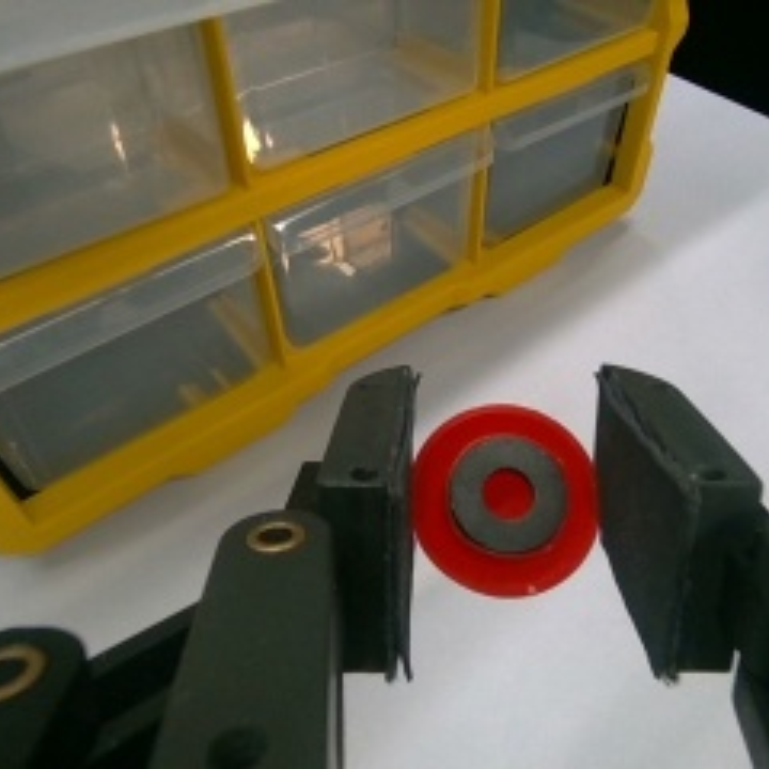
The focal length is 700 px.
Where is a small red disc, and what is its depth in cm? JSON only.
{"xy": [511, 575], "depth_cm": 8.7}
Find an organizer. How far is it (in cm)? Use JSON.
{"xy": [94, 245], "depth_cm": 22.7}
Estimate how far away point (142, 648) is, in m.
0.07
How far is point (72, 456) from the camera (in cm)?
27.7
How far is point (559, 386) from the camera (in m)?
0.35
